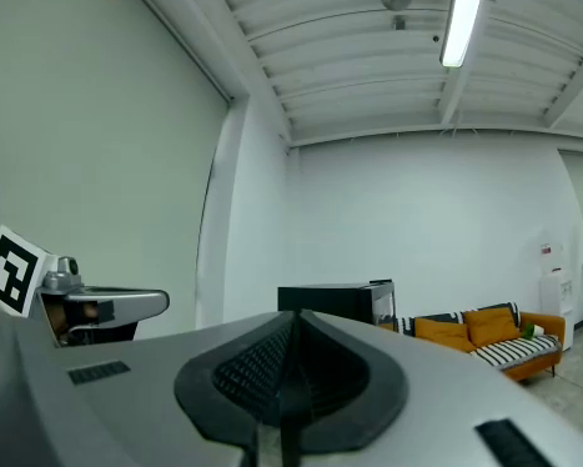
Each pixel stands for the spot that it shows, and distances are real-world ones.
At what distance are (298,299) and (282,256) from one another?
1234 mm

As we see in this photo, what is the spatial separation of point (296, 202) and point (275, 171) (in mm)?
456

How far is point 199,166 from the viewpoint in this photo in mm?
1199

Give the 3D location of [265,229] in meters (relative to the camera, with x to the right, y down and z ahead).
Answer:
(-0.225, -0.036, 1.609)

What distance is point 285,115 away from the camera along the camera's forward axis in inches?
78.01

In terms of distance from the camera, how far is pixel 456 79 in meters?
1.062

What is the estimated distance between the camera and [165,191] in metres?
0.959

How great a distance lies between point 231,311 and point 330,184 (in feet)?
5.543

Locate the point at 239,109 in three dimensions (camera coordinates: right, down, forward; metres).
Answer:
(-0.459, -1.049, 1.395)

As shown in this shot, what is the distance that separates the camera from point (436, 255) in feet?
5.273

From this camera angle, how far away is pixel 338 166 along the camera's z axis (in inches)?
84.50

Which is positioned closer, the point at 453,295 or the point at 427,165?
the point at 453,295

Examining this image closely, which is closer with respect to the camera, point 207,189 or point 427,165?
point 207,189

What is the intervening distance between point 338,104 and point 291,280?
2047 millimetres

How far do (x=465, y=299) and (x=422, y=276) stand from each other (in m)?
0.522

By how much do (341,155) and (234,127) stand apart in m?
1.361

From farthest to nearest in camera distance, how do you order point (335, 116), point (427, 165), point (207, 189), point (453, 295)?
point (335, 116) > point (427, 165) > point (453, 295) > point (207, 189)

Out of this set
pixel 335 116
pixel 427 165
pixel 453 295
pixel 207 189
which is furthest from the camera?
pixel 335 116

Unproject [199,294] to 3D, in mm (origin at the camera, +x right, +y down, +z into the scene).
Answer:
(-581, 384, 1113)

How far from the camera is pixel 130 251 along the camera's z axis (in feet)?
2.510

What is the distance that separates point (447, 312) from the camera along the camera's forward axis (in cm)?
145.5

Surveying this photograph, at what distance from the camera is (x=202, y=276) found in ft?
3.706

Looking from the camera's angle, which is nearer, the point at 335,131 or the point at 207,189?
the point at 207,189
